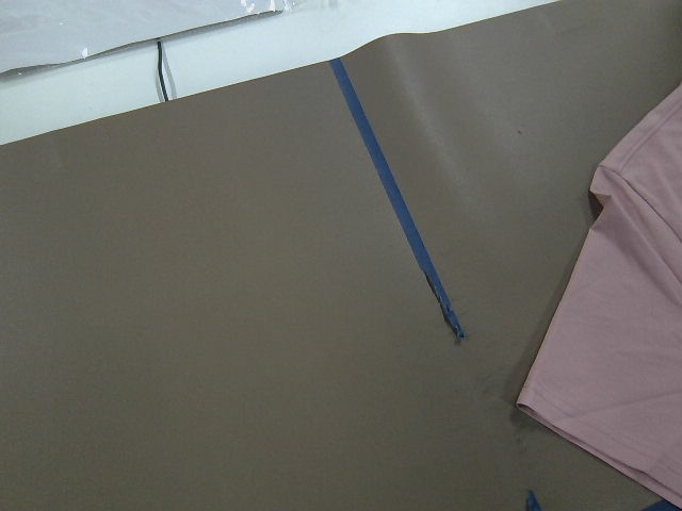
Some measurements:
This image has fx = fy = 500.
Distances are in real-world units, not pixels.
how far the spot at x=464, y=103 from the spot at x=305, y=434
Approx. 29.1 cm

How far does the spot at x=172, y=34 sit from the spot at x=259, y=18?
Approx. 9.8 cm

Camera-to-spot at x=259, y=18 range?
Approx. 56.2 cm

